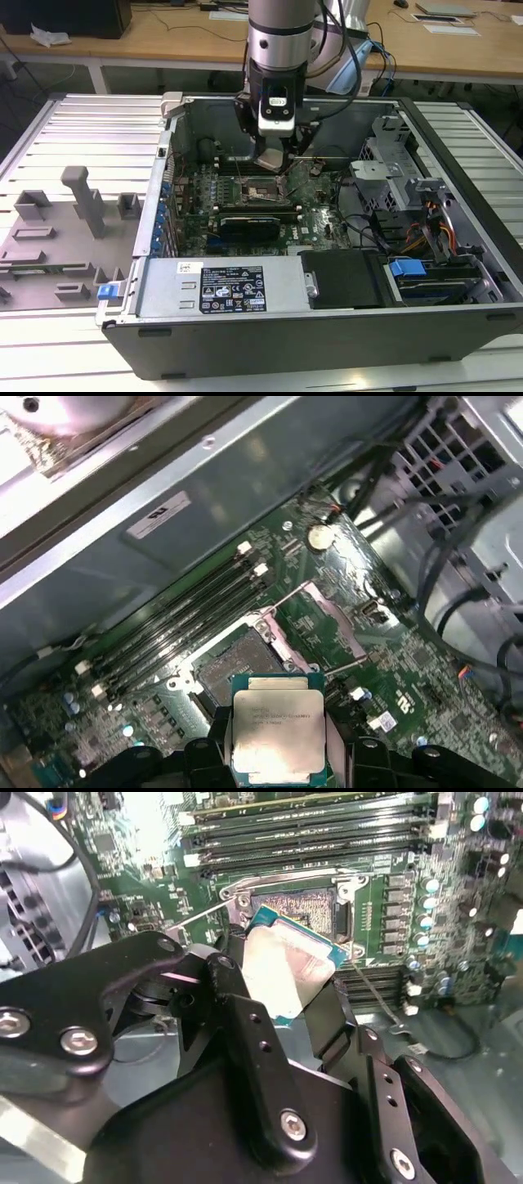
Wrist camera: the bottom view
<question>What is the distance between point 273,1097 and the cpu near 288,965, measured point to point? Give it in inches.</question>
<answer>3.3</answer>
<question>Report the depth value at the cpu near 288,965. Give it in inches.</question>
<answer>5.6</answer>
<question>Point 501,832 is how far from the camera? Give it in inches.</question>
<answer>7.6</answer>
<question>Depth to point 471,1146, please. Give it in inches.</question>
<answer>3.3</answer>
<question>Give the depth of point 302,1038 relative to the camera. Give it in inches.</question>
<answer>10.7</answer>
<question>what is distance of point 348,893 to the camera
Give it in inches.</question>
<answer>8.6</answer>
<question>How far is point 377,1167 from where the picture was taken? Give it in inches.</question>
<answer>2.5</answer>
